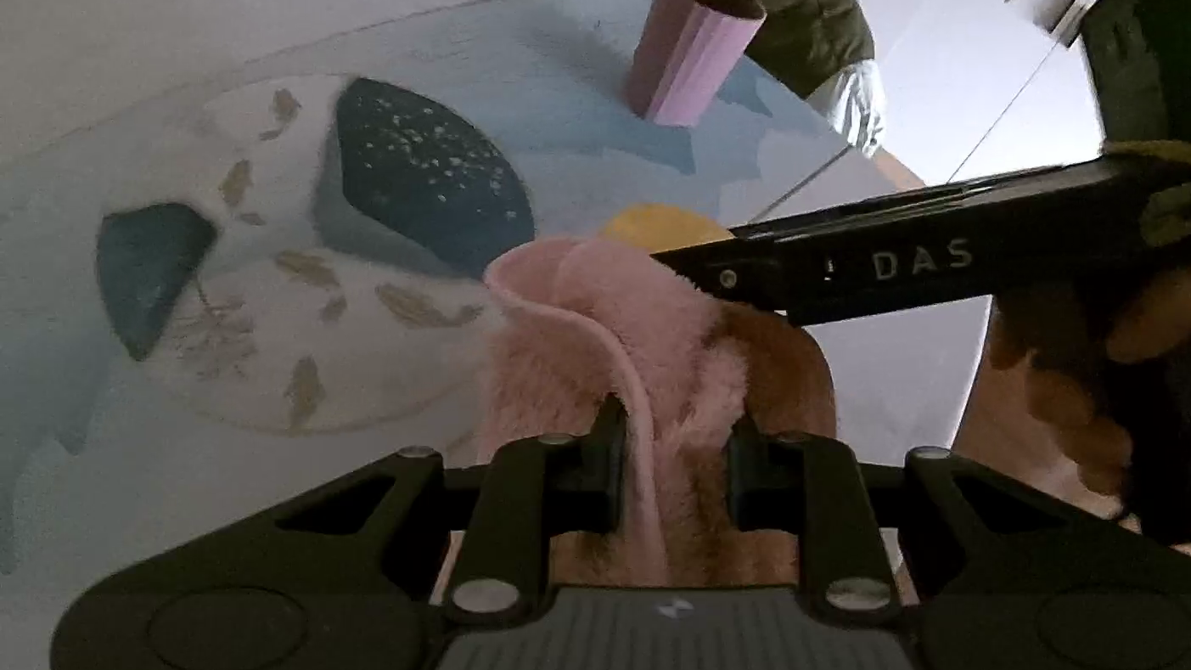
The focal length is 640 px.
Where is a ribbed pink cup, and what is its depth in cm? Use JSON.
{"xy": [705, 22], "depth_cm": 38.8}
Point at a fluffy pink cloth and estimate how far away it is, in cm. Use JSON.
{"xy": [690, 363], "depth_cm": 13.4}
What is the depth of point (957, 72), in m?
1.832
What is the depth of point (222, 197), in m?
0.272
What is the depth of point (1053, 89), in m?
1.674
